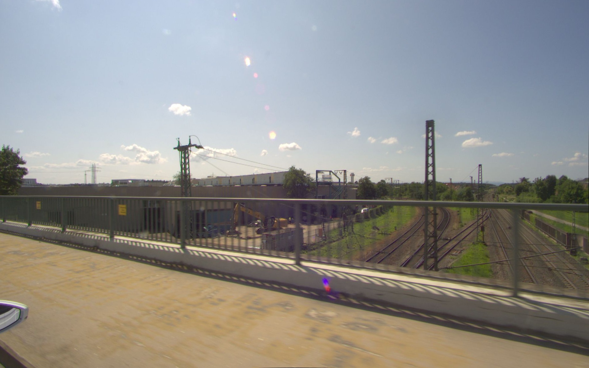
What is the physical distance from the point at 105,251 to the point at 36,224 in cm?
506

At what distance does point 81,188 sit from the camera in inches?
2330

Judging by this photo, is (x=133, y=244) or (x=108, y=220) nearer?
(x=133, y=244)

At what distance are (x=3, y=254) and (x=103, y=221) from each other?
6.18ft

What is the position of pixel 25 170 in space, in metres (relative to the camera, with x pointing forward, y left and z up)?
(41.98, 37.53, 2.63)

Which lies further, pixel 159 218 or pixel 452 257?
pixel 452 257

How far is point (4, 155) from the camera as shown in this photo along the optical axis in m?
39.3

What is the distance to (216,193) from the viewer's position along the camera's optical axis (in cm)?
7355

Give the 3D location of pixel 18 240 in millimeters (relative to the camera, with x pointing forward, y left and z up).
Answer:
(7984, 7329, -1293)

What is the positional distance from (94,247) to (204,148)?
18.6 meters

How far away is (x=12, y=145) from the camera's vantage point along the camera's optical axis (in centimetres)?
4117

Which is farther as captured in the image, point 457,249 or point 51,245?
point 457,249

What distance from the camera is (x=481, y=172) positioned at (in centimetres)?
4966

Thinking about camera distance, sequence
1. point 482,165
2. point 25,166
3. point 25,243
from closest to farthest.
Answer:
point 25,243, point 25,166, point 482,165

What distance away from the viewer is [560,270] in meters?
34.0

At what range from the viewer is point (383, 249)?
45.4 meters

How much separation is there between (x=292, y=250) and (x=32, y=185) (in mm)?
50449

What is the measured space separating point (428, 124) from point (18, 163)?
52299 millimetres

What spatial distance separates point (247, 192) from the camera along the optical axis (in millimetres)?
77836

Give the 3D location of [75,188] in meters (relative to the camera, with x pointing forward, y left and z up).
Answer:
(58.74, 42.81, 0.19)

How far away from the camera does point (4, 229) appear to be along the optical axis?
10146 millimetres

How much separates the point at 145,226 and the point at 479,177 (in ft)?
181

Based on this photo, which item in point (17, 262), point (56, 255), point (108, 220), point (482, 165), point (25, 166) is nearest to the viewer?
point (17, 262)
